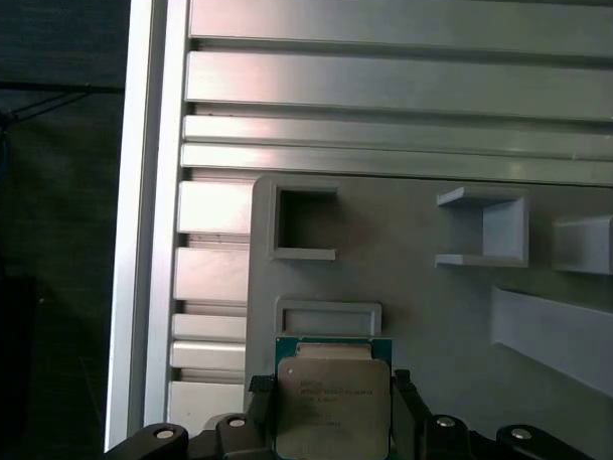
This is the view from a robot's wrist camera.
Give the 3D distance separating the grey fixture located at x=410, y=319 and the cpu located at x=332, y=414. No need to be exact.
10 centimeters

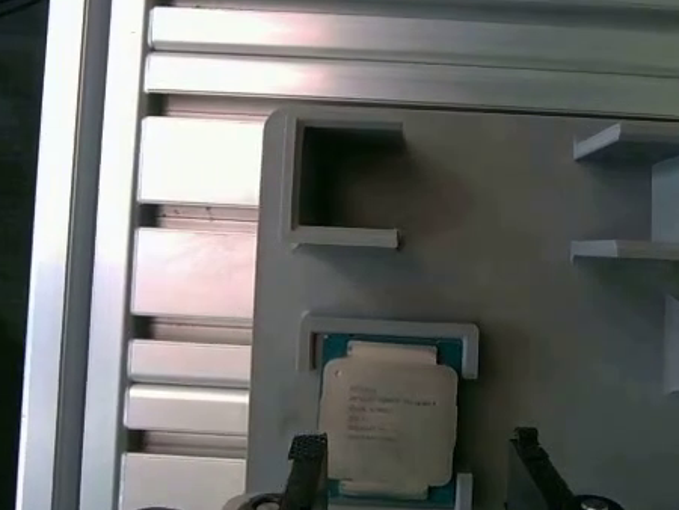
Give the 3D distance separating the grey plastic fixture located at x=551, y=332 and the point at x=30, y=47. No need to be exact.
119 centimeters

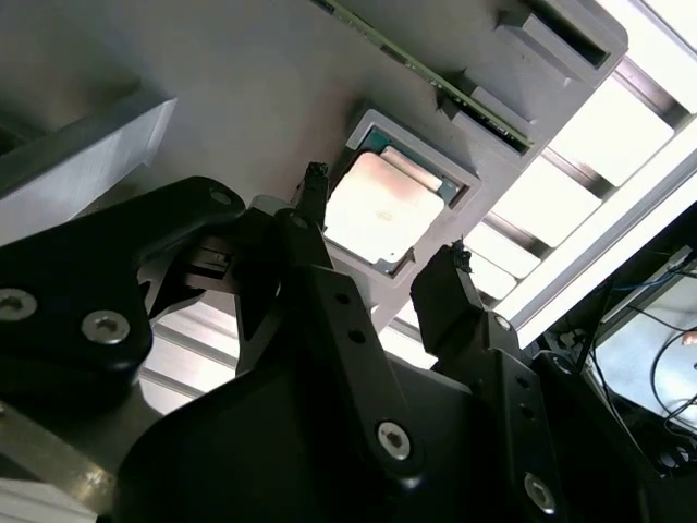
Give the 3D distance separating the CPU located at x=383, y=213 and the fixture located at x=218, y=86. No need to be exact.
8 centimeters

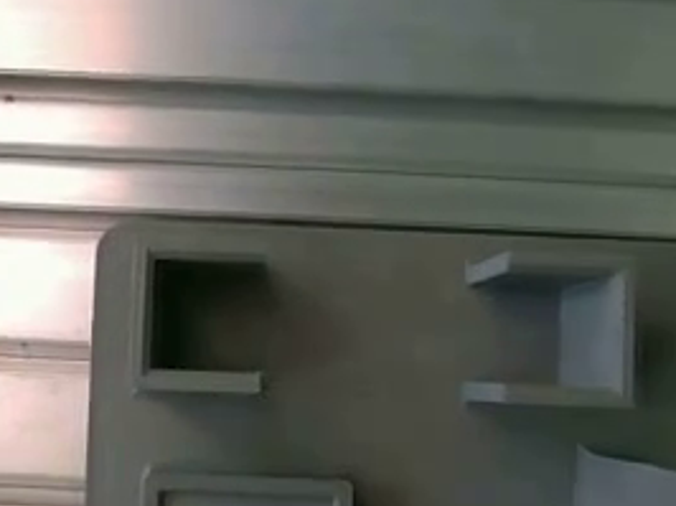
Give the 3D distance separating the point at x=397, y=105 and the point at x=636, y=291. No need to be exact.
9 centimeters

